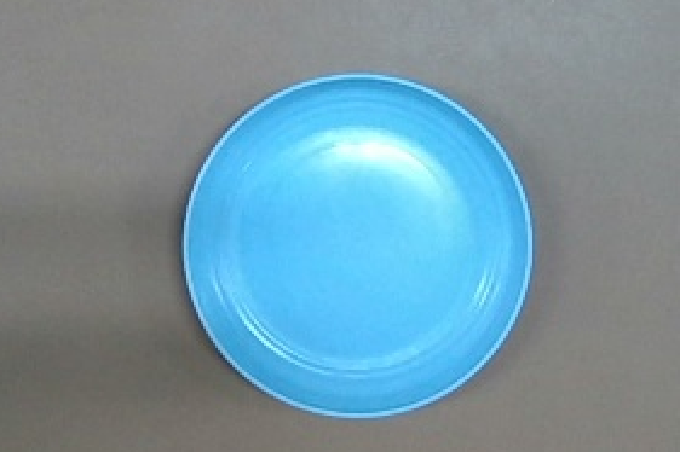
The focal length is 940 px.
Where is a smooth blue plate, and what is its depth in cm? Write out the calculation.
Location: (361, 247)
Opposite edges: (182, 246), (533, 246)
Apparent size = 533 − 182 = 351 px
Actual size ≈ 19.8 cm
Depth = focal length × actual size ÷ apparent size = 940 × 19.8 ÷ 351 = 53.0 cm
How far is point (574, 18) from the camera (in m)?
0.538
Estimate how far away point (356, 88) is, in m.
0.530
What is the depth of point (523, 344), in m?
0.556
